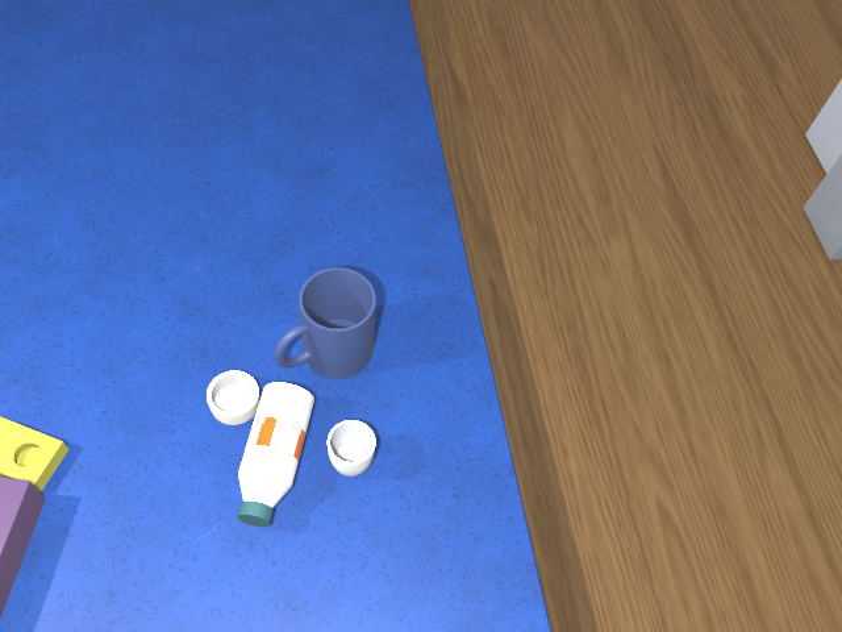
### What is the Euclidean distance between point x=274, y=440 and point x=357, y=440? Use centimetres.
approx. 8.9 centimeters

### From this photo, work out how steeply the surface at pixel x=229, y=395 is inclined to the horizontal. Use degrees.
approx. 1°

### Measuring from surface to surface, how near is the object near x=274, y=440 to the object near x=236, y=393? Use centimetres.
approx. 0.5 centimeters

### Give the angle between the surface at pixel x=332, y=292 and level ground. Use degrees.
approx. 90°

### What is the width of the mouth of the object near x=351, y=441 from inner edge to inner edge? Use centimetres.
approx. 4.0 centimeters

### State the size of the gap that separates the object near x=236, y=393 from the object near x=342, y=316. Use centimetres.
approx. 2.9 centimeters

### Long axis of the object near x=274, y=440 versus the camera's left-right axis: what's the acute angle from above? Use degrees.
approx. 81°

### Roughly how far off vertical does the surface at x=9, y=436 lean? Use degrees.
approx. 90°

